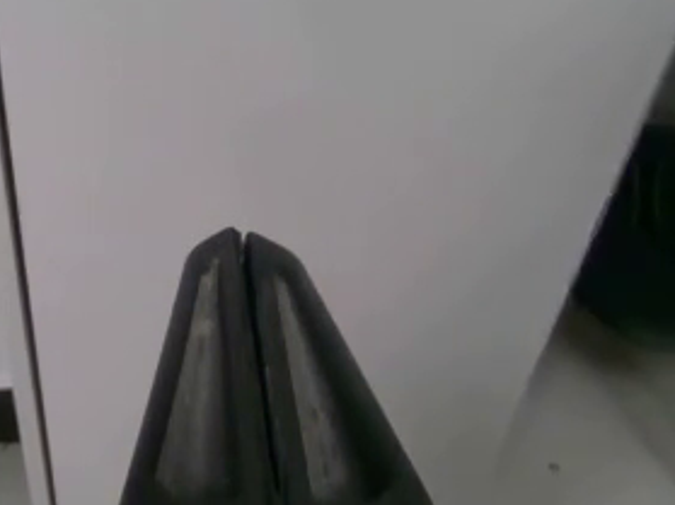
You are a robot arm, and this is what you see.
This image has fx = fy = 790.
Tell me how far into the scene the spot at pixel [32, 71] sits, measured from the camera. -> roughly 24.8 cm
Tell me how far into the scene the spot at pixel [32, 59] sits, measured from the camera. -> roughly 24.5 cm
Tell me how far into the scene the spot at pixel [342, 114] sits, measured from the camera. -> roughly 30.4 cm
Tell me how far into the scene the spot at pixel [460, 349] sits, measured from the camera. -> roughly 42.0 cm
